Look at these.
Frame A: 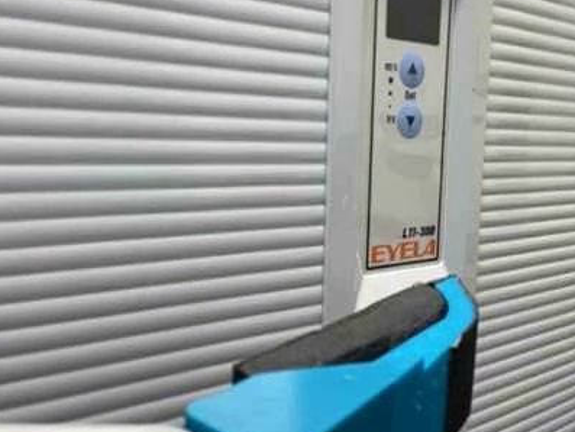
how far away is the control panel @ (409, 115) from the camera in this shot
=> 9.0 inches.
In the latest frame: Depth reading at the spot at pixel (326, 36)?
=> 8.1 inches.
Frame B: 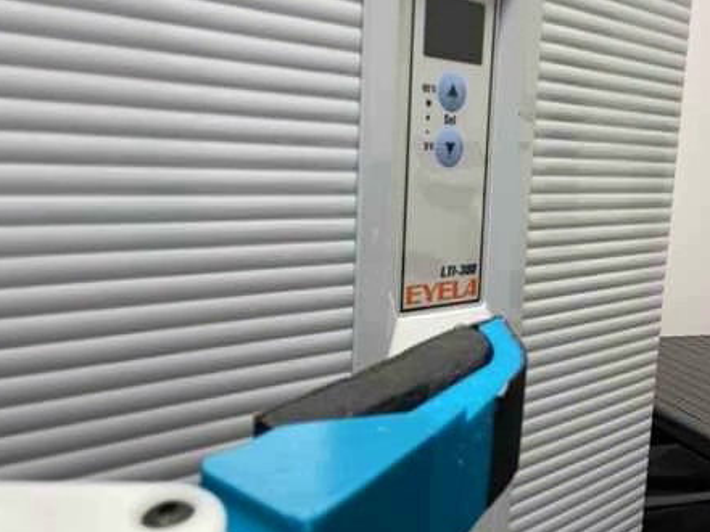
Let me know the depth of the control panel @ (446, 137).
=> 9.1 inches.
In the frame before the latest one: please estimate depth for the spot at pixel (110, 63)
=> 6.8 inches.
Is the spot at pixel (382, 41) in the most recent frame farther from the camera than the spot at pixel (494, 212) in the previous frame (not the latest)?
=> Nope.
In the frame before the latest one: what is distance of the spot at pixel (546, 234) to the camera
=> 11.1 inches.
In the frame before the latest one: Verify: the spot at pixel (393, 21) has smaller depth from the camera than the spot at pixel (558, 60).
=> Yep.
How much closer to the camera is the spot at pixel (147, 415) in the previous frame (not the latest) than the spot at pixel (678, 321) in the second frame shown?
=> 16.1 inches.
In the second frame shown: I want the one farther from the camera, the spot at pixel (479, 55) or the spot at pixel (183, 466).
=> The spot at pixel (479, 55).
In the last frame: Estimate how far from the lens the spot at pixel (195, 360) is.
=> 7.5 inches.
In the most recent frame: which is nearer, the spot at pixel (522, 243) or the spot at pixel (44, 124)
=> The spot at pixel (44, 124).
